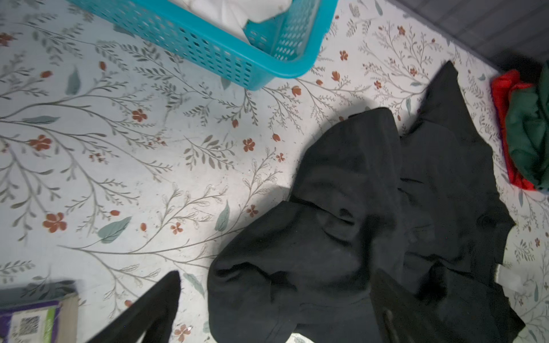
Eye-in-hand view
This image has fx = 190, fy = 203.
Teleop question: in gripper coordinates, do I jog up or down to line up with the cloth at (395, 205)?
Down.
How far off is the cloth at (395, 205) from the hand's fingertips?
23.2 cm.
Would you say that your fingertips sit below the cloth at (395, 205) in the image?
Yes.
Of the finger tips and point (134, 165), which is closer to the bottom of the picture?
The finger tips.
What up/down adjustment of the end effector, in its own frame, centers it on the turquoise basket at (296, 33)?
Up by 11.9 cm.
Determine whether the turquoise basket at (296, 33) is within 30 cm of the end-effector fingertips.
Yes.
